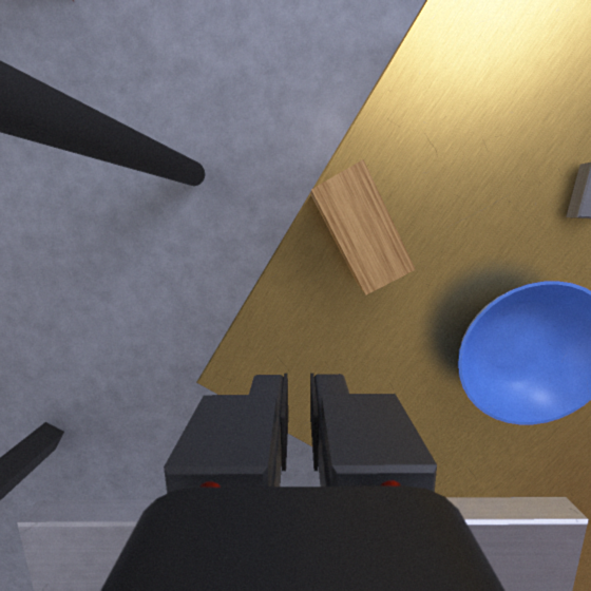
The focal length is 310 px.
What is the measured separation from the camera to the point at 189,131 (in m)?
1.147

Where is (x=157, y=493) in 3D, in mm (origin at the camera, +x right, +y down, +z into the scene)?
(-679, 975, 1547)

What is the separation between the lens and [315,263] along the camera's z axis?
0.330 meters

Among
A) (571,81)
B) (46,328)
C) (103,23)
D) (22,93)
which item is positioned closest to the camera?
(571,81)

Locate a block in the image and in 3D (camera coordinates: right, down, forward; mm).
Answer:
[362, 228], at (58, -58, 270)

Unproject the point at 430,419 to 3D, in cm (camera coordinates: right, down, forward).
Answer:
(15.8, 14.6, 37.0)

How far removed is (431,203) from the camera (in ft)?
1.022

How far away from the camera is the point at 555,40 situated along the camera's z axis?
0.905 ft

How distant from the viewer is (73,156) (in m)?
1.181

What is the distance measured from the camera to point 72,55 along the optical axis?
110.0 centimetres

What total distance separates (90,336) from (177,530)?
1.576 meters

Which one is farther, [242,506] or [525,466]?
[525,466]

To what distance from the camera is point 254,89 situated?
110.7cm

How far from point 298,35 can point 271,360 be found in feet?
3.900

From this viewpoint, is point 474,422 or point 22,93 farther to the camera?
point 22,93

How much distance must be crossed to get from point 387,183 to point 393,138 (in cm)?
4.0

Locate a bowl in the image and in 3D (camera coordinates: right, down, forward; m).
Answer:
(530, 354), at (0.256, 0.064, 0.342)

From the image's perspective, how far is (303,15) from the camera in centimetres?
105.0

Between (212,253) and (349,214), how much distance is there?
105.9 cm
